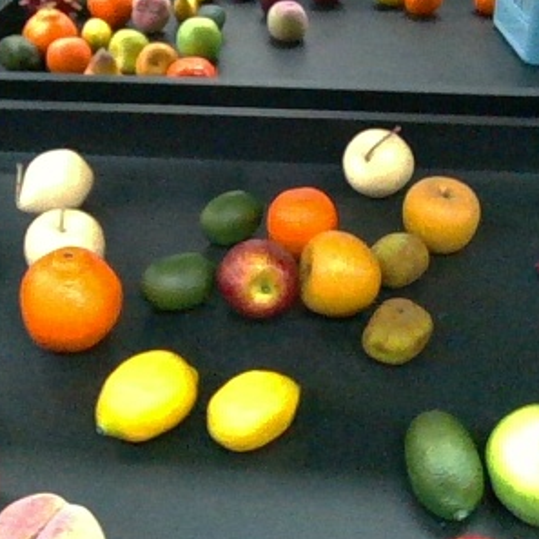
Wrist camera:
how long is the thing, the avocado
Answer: roughly 8.4 cm
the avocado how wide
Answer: roughly 5.6 cm
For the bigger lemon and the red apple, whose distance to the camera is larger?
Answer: the red apple
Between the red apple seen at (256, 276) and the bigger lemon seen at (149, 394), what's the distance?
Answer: roughly 17.9 cm
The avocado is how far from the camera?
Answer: roughly 55.2 cm
